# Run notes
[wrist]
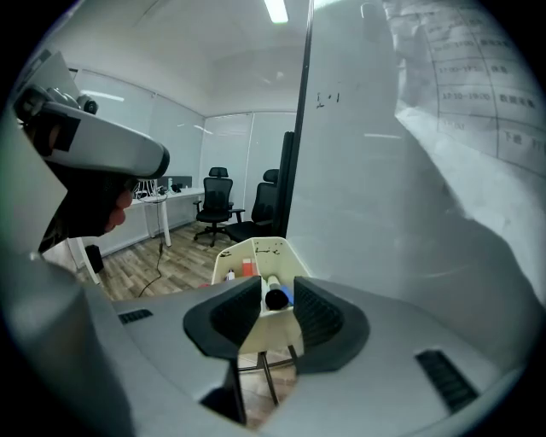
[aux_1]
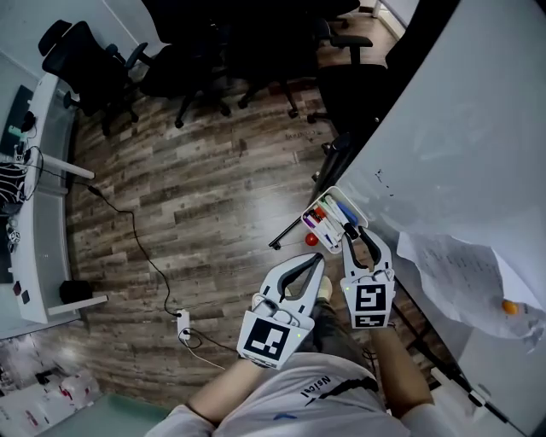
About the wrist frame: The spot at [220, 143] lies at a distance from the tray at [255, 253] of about 281cm.
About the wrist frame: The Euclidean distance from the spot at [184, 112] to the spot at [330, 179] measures 300cm.
